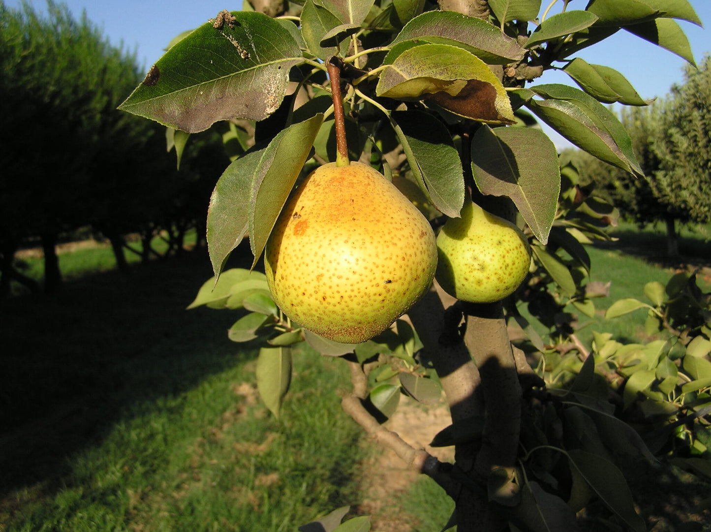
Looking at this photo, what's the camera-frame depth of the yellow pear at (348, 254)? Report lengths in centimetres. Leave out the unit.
26.4
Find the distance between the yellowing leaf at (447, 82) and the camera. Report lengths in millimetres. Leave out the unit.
234
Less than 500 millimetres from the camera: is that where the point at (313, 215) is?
Yep
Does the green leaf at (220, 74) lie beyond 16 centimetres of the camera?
Yep
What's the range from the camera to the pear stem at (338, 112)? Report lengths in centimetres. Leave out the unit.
26.5
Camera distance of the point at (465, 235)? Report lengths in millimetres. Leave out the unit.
345
